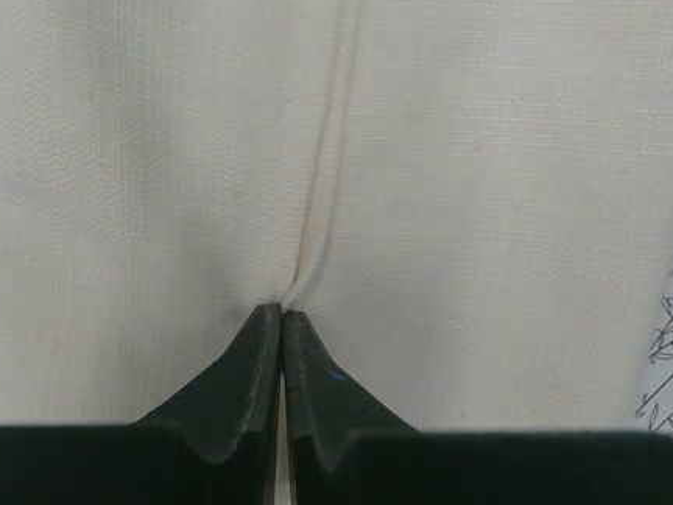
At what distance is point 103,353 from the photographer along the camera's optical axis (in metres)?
0.142

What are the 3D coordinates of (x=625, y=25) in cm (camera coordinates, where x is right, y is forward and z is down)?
(6.3, 13.7, -4.9)

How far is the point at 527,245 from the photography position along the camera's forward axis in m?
0.149

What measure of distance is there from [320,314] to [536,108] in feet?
0.226

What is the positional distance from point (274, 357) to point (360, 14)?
7.6 cm

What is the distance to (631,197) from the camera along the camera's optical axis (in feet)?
0.477

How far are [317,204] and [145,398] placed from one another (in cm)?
6.5

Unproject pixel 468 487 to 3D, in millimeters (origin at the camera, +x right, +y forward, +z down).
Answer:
(7, 32, 12)

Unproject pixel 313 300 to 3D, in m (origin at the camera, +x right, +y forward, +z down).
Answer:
(-0.006, 0.149, 0.012)

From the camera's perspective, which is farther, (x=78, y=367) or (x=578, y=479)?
(x=78, y=367)

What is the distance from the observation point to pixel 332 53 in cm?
13.4

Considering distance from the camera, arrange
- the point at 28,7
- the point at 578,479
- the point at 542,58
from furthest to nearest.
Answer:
the point at 542,58 → the point at 28,7 → the point at 578,479

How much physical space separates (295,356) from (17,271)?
7.1 centimetres

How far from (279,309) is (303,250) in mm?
15

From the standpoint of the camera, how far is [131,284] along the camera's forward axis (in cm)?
13.8

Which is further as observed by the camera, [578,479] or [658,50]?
[658,50]

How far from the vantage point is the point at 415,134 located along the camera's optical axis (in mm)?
141

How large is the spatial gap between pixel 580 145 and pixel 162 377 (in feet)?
0.371

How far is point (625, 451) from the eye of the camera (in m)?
0.035

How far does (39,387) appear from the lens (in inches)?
5.63

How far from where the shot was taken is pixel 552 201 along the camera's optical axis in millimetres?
146

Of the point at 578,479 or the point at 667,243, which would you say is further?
the point at 667,243

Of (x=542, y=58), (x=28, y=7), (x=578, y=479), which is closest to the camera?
(x=578, y=479)
